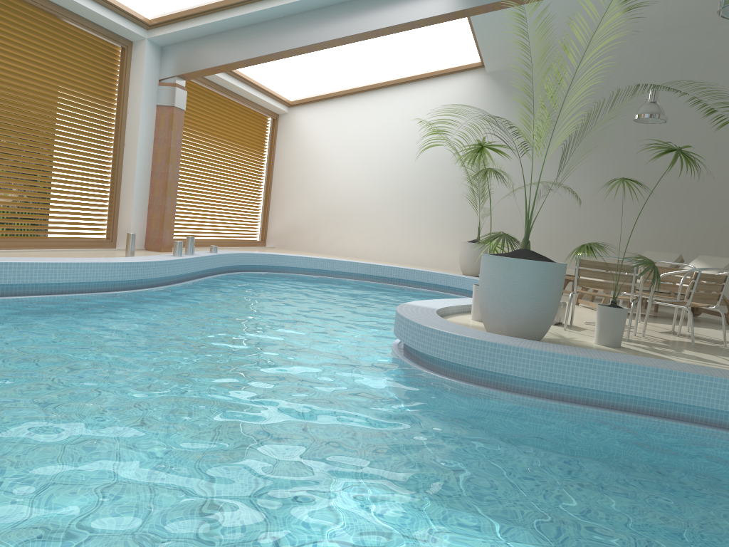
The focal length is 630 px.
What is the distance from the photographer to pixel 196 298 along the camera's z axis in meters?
7.06

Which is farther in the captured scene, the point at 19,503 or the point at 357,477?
the point at 357,477

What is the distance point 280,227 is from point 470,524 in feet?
41.0

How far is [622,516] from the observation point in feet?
8.17

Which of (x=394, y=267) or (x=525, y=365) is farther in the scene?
(x=394, y=267)

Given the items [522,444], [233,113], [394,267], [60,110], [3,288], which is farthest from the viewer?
[233,113]

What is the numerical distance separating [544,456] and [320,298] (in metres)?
5.36

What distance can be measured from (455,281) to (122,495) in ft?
29.2

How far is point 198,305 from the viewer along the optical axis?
6.53 metres

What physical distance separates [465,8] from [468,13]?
0.16m

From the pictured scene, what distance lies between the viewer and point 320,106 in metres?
14.0

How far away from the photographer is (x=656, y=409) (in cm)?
412

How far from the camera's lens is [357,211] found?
13.9m

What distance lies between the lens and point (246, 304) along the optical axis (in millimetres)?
7004

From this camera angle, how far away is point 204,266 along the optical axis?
352 inches

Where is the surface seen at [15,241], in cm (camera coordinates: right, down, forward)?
(-418, -39, 755)

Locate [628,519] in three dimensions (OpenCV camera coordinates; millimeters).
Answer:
(1035, 962, 2470)

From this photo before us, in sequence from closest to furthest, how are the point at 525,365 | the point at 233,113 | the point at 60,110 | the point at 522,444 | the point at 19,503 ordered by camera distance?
the point at 19,503, the point at 522,444, the point at 525,365, the point at 60,110, the point at 233,113

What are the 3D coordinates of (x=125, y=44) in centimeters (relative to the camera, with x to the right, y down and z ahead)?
(-340, -326, 898)

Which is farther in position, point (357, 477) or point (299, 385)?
point (299, 385)

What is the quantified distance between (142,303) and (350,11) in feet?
16.3

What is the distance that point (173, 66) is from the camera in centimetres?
940

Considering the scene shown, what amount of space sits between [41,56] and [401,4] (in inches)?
184
